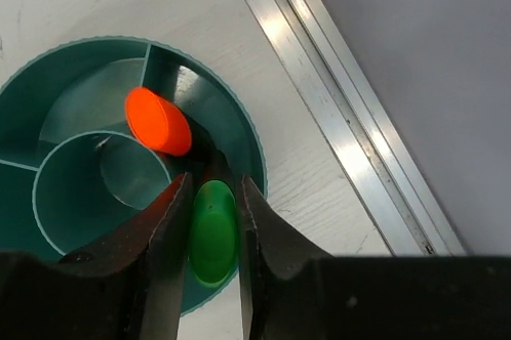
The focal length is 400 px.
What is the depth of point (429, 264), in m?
0.034
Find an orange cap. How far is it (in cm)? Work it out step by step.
Pixel: (156, 120)
Edges: (145, 144), (170, 102)
Size in pixels = √((170 − 145)² + (144 − 102)²) = 49 px
Real size ≈ 2.2 cm
Distance from the camera = focal length × real size / size in pixels = 400 × 2.2 / 49 = 18.0 cm
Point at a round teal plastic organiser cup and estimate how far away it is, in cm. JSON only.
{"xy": [61, 171], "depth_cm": 19.4}
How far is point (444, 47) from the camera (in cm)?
21.1
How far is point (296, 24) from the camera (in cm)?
30.6
